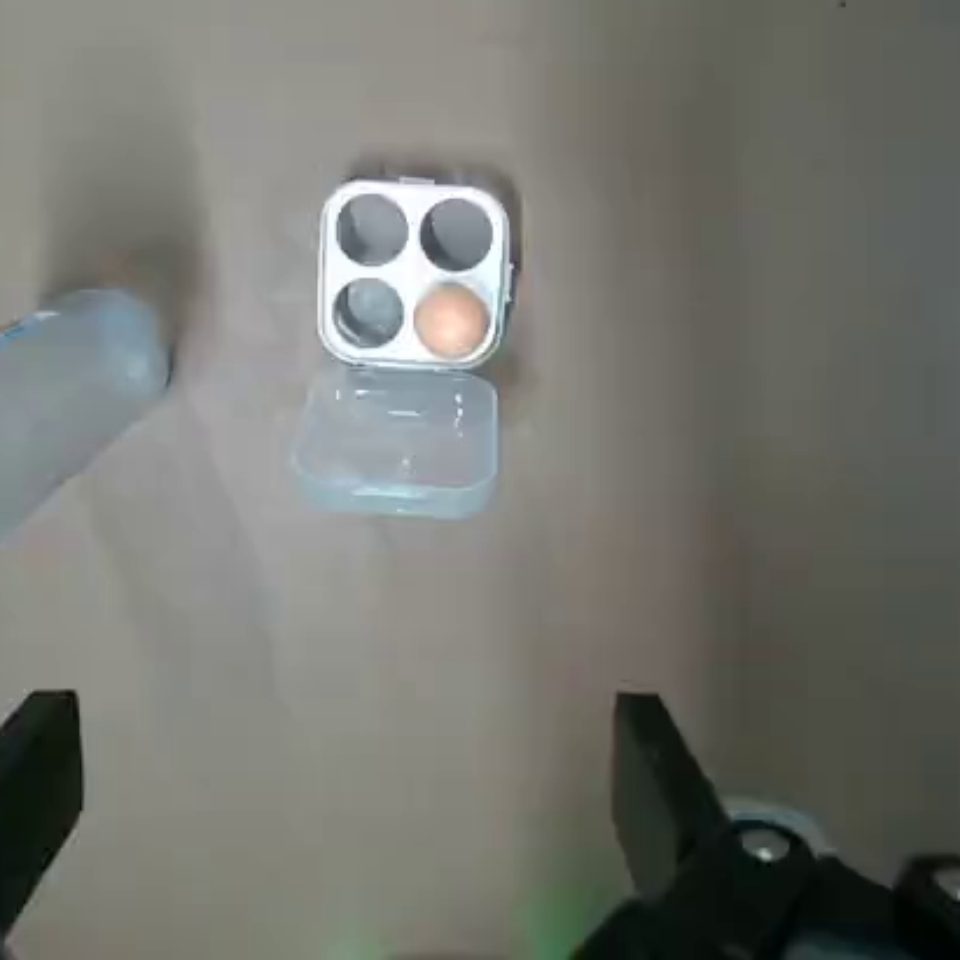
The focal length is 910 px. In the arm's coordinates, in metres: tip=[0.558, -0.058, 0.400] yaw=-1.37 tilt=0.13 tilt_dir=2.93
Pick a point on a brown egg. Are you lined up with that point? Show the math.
Brown egg: at (451, 318)
Spot straight below the gripper: (430, 346)
Gap right in the image: about 0.013 m
Gap up in the image: about 0.017 m
Image right, in the arm's axes = (cos(yaw), sin(yaw)) = (cos(-1.37), sin(-1.37)) = (0.199, -0.980)
Image up, in the arm's axes = (-sin(yaw), cos(yaw)) = (0.980, 0.199)
Move = gap right * image right + gap up * image up = 0.013 * (0.199, -0.980) + 0.017 * (0.980, 0.199) = (0.019, -0.009) m
New position = tip + move = (0.558, -0.058) + (0.019, -0.009) = (0.577, -0.067) m
Length of the move = sqrt(0.019^2 + (-0.009)^2) = 0.021 m
Lined up (within 0.02 m)? 0.021 >= 0.02, so no
